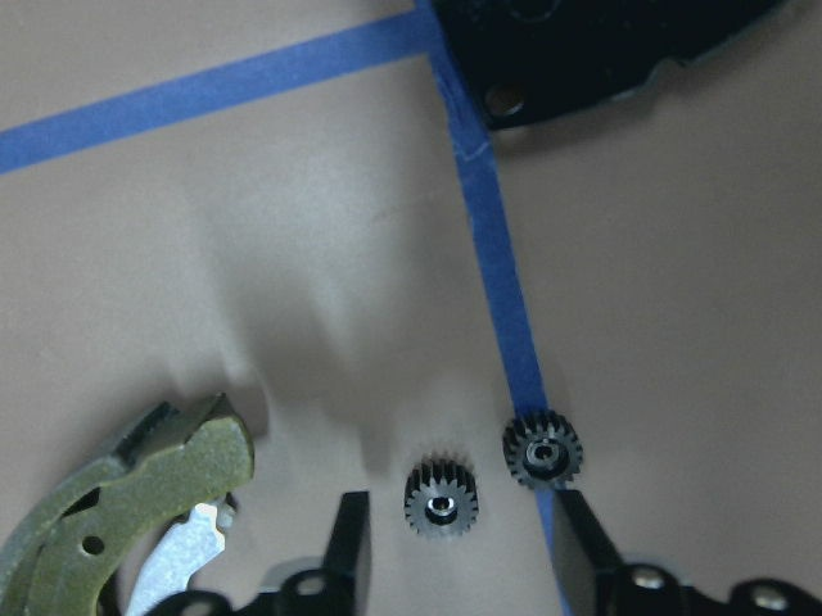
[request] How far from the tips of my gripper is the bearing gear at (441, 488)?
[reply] 1.5 cm
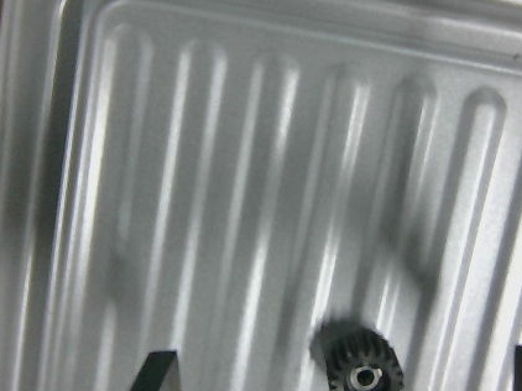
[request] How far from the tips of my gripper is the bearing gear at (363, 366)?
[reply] 0.8 cm
